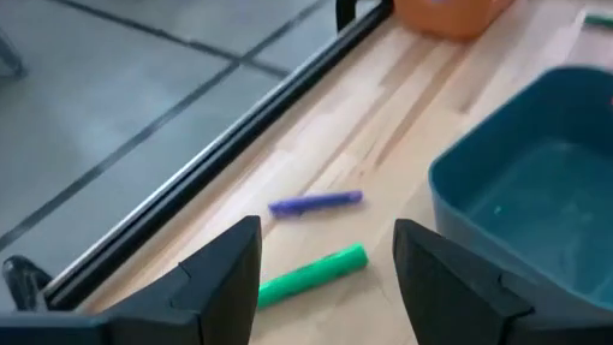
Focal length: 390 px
The z-distance from the camera to the teal bin at (561, 210) is 328 millimetres.
The image puts the surface at (523, 144) at a depth of 365 millimetres.
Out of the surface at (93, 307) and the surface at (232, 67), the one further from the camera is the surface at (232, 67).
